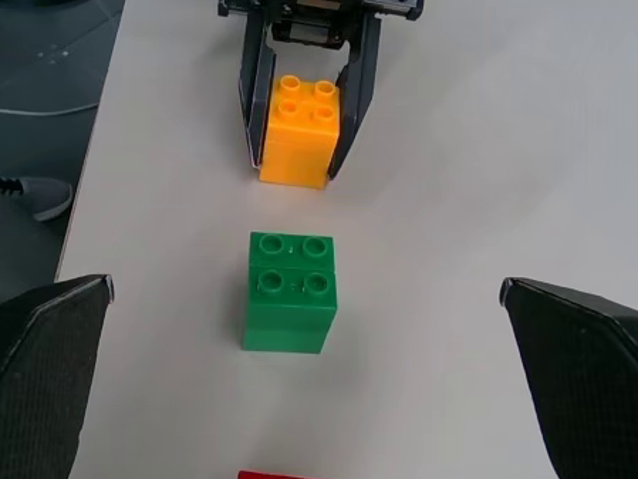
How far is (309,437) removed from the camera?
7.80 inches

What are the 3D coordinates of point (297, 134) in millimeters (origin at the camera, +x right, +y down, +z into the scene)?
(-9, -44, 236)

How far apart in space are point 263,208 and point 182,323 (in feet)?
0.218

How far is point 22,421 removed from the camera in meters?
0.062

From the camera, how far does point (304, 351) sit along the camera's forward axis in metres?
0.214

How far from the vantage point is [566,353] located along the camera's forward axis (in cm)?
8.3

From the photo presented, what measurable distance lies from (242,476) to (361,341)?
0.084 metres

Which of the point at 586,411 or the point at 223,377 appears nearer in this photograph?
the point at 586,411

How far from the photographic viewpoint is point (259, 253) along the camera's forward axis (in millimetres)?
195

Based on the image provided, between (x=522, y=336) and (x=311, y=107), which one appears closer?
(x=522, y=336)

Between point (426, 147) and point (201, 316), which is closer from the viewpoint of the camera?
point (201, 316)

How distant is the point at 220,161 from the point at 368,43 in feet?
0.280

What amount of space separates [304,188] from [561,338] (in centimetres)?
18.8

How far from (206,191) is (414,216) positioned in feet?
0.315

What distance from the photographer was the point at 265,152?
24.6 centimetres

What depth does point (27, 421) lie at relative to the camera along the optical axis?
6.3 centimetres

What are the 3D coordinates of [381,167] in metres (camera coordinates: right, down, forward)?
(0.030, -0.035, 0.279)

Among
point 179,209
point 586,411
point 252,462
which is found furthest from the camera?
point 179,209

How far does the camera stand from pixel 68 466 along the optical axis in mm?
77

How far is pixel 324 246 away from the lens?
0.199 m

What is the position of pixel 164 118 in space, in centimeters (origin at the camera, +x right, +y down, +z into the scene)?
(-7.8, -6.1, 27.9)

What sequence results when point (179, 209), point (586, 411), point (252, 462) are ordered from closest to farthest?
point (586, 411) → point (252, 462) → point (179, 209)

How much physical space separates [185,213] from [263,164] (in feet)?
0.135
